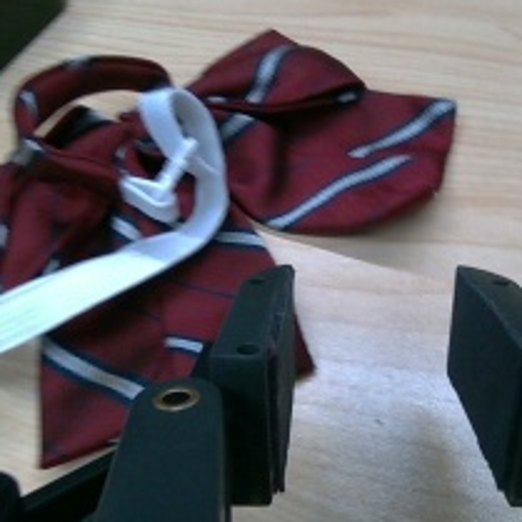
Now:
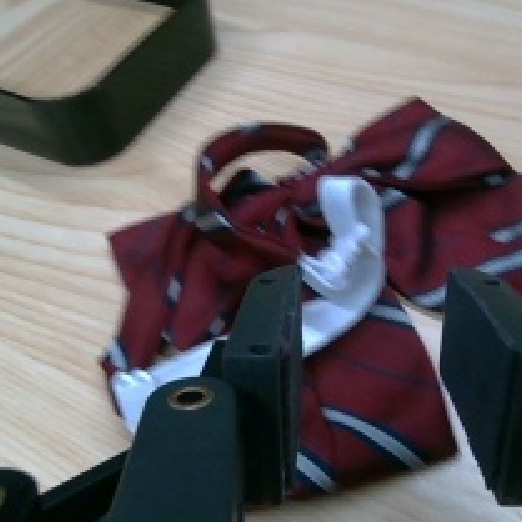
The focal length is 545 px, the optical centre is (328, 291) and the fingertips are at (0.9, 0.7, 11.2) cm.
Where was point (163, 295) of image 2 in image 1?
out of view
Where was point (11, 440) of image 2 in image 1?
out of view
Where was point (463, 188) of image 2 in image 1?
[316, 108]
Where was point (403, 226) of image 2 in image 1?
[252, 149]
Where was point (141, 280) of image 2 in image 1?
out of view
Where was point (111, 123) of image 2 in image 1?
out of view
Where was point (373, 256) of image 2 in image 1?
[214, 176]
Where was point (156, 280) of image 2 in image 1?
out of view
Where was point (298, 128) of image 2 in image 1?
[135, 60]
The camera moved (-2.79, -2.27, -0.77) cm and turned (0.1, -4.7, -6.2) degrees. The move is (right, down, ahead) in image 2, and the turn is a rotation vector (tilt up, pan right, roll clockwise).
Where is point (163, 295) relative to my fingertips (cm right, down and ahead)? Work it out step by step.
Match in image 1: out of view, so can't triangulate
Depth by eye ≈ 15.5 cm
Right of the camera = (x - centre x) · depth / focal length = (163 - 328) · 15.5 / 545 = -4.7 cm
Down from the camera = (y - centre y) · depth / focal length = (295 - 291) · 15.5 / 545 = 0.1 cm
From the fingertips = (right, down, depth) - fingertips = (-4.7, 0.1, 15.5) - (0.9, 0.7, 11.2) = (-5.6, -0.6, 4.3) cm
Between the fingers? no
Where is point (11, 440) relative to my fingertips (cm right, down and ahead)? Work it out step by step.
Match in image 1: out of view, so can't triangulate
Depth by eye ≈ 14.7 cm
Right of the camera = (x - centre x) · depth / focal length = (11 - 328) · 14.7 / 545 = -8.6 cm
Down from the camera = (y - centre y) · depth / focal length = (440 - 291) · 14.7 / 545 = 4.0 cm
From the fingertips = (right, down, depth) - fingertips = (-8.6, 4.0, 14.7) - (0.9, 0.7, 11.2) = (-9.5, 3.3, 3.5) cm
Between the fingers? no
